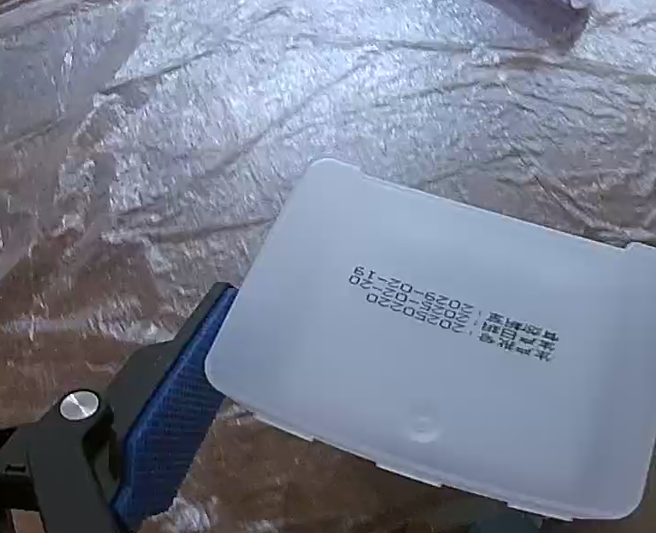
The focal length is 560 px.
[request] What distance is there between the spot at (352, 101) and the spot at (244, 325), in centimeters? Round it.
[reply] 14 cm.
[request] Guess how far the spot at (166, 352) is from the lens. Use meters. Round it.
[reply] 0.10 m.
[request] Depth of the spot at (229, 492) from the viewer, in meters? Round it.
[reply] 0.15 m.
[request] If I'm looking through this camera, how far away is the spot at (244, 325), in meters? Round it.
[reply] 0.10 m.
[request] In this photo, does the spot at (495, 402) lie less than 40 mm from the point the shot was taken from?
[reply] Nope.
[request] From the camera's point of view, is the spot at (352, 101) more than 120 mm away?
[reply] Yep.
